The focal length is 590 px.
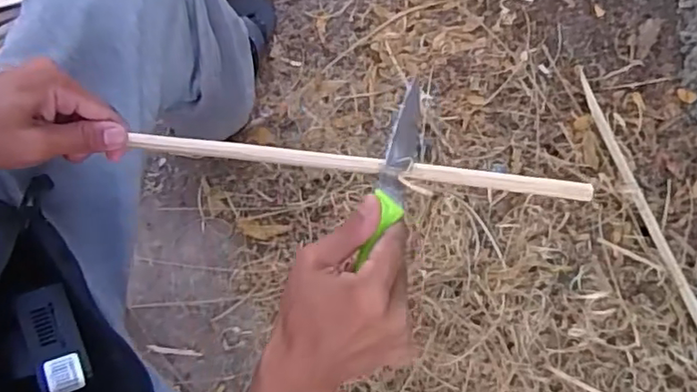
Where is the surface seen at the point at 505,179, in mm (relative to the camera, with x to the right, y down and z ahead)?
(106, -11, 402)

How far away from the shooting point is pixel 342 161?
16.11 inches

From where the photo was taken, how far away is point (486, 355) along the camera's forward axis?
0.85 m

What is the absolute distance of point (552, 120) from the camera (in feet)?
3.13

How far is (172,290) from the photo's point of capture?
34.07 inches

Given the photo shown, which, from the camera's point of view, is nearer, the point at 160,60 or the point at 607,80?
the point at 160,60

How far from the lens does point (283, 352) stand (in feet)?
1.28

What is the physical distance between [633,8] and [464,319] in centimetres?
58.5

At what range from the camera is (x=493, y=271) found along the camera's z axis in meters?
0.89

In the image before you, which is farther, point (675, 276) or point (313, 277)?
point (675, 276)

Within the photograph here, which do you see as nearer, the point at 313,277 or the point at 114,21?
the point at 313,277

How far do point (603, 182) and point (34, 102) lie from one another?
809mm

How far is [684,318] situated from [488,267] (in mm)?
318

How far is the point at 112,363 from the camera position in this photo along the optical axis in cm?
40.9

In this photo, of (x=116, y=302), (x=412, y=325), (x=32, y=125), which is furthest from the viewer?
(x=412, y=325)

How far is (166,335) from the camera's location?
0.85 meters

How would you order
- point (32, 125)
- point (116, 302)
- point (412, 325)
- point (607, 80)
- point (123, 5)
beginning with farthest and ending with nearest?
1. point (607, 80)
2. point (412, 325)
3. point (116, 302)
4. point (123, 5)
5. point (32, 125)

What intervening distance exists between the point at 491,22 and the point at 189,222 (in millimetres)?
590

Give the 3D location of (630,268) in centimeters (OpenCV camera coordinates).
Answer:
(43.7, 11.3, 91.6)

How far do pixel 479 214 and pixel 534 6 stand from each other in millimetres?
364

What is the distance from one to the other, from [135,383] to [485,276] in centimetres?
59.8

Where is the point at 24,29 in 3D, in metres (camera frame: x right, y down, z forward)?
(-0.264, -0.136, 0.484)

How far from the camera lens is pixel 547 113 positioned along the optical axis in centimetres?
95.7
